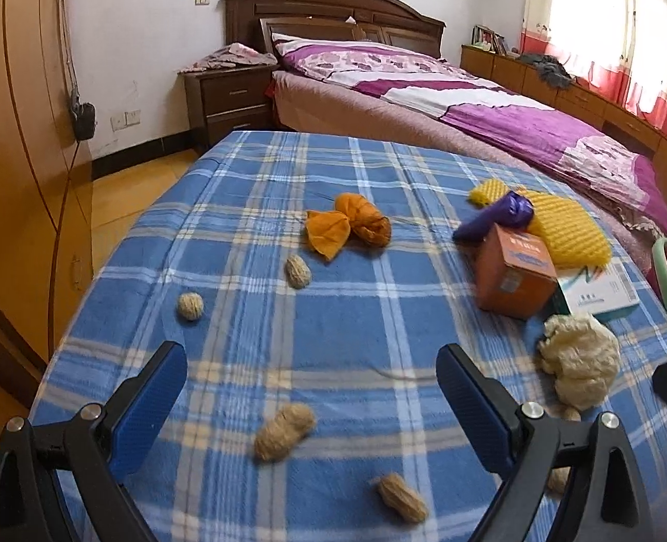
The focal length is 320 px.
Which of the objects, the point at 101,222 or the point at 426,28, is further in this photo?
the point at 426,28

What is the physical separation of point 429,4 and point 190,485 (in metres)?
3.35

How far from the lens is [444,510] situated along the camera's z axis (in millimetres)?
110

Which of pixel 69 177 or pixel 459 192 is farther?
pixel 69 177

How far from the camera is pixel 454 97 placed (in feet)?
3.73

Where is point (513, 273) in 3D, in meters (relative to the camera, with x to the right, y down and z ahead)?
(0.114, 0.003, 0.176)

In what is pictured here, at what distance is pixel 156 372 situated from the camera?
0.276 ft

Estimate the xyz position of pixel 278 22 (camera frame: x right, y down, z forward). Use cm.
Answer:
(-30.6, -149.7, 145.1)

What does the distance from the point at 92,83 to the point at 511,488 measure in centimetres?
196.6

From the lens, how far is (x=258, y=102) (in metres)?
1.49

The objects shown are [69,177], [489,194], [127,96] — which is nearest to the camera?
[489,194]

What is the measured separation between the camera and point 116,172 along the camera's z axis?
1479 mm

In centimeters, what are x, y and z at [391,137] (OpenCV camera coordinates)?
(20.8, -46.6, 102.5)

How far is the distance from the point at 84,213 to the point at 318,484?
4.248 ft

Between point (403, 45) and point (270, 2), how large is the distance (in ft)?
4.04

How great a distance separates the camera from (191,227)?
0.24 meters

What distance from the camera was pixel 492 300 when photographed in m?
0.20

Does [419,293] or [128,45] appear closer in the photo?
[419,293]

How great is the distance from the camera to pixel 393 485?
0.11m

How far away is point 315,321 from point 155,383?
11.5 cm

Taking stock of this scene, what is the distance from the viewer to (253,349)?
0.17m

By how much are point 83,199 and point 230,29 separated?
4.180 ft

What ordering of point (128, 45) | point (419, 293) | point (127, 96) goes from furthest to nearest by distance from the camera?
point (127, 96) → point (128, 45) → point (419, 293)
